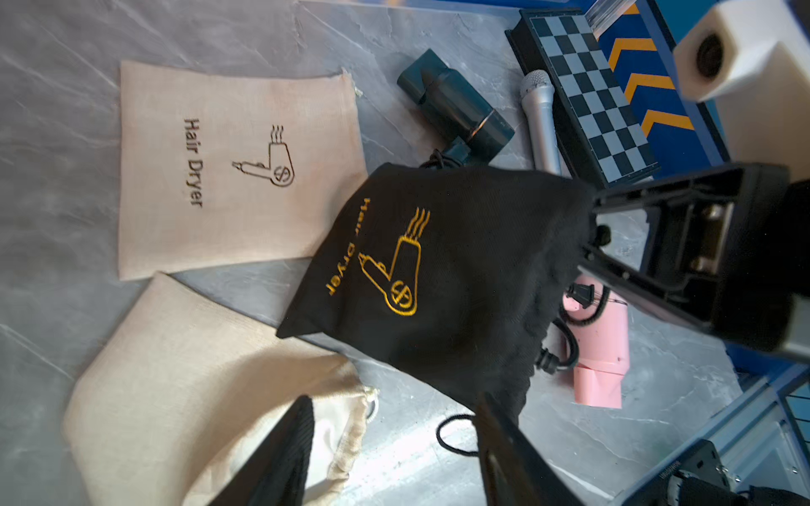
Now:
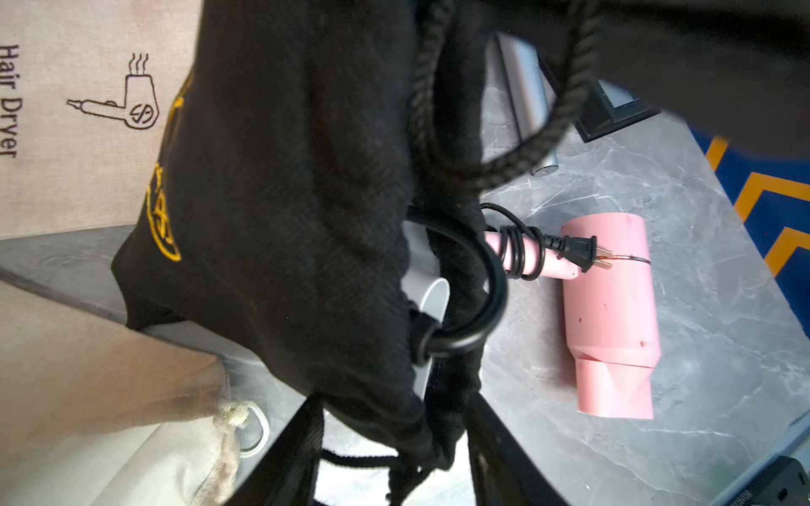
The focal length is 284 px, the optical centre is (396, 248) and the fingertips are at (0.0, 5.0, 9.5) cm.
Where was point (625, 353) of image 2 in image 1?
[607, 364]
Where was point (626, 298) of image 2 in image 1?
[610, 328]
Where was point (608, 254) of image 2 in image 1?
[600, 297]
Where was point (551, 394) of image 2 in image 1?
[554, 390]
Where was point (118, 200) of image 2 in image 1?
[274, 241]
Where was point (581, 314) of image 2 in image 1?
[579, 337]
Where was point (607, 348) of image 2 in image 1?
[595, 360]
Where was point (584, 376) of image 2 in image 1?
[580, 378]
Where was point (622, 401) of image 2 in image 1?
[603, 396]
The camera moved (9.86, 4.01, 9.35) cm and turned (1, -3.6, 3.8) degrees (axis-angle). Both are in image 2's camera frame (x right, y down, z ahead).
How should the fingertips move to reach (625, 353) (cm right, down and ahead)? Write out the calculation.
Match in image 1: (607, 364)
Lens distortion: small
Corrected for the turn = (607, 364) rotated by (-1, 3.6, -3.8) degrees = (646, 360)
Disparity in x = 646 - 625 = 21 px
Pixels from centre = 646 - 396 = 250 px
Depth = (focal length × move right - pixels from centre × move ahead) / disparity = (284 × 9.86 - 250 × 9.35) / 21 = (2800.24 - 2337.5) / 21 = 462.74 / 21 = 22.0 cm
Right of the camera ≈ 17.8 cm
Down from the camera ≈ 7.6 cm
From the fingertips = (right, down, depth) - fingertips = (17.8, 7.6, 22.0) - (0.0, 5.0, 9.5) = (17.8, 2.6, 12.5) cm
Would the fingertips close on that exact spot? no
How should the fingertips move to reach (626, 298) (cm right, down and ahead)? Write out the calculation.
Match in image 1: (610, 328)
Lens distortion: small, but non-square pixels can throw off triangulation
Depth ≈ 22.7 cm
Right of the camera ≈ 18.4 cm
Down from the camera ≈ 3.8 cm
From the fingertips = (right, down, depth) - fingertips = (18.4, 3.8, 22.7) - (0.0, 5.0, 9.5) = (18.4, -1.2, 13.2) cm
Would the fingertips close on that exact spot? no
